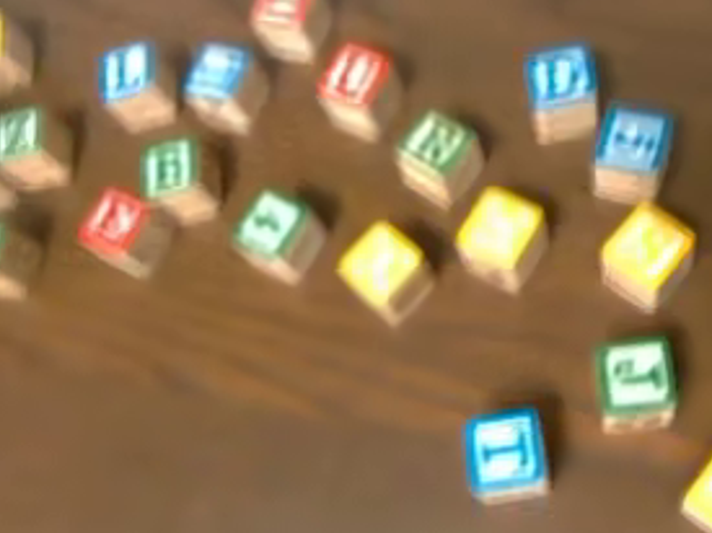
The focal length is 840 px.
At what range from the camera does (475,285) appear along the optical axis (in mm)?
404

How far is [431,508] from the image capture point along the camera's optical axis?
369mm

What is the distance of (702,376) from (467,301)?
115mm

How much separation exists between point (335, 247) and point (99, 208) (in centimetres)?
12.3

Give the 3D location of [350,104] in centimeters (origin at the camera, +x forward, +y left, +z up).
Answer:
(43.4, 0.1, 8.1)

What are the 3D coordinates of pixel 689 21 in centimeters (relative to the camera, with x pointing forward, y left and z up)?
(42.6, -17.5, 12.8)

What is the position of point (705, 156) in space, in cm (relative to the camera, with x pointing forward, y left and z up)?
(39.4, -17.1, 5.4)

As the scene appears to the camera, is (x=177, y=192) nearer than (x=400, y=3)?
Yes

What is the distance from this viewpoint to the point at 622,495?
34.5 centimetres

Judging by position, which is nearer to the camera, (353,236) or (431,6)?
(353,236)

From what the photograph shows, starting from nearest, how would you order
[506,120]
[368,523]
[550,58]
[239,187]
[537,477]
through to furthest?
[537,477]
[368,523]
[550,58]
[506,120]
[239,187]

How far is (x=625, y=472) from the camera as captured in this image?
13.72 inches

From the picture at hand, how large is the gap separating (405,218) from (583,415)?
13.6 cm

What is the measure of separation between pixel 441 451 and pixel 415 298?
75mm

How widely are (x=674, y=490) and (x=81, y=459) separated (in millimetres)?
287

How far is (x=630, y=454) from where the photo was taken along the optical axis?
351 millimetres

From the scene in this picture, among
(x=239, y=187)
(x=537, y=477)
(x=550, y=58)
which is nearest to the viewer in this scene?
(x=537, y=477)

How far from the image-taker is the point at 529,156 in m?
0.423

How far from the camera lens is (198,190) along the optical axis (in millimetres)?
446

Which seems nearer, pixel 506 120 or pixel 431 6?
pixel 506 120

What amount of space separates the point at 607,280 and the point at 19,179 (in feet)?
1.092

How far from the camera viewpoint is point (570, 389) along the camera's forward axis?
370 mm

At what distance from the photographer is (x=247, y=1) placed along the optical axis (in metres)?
0.522
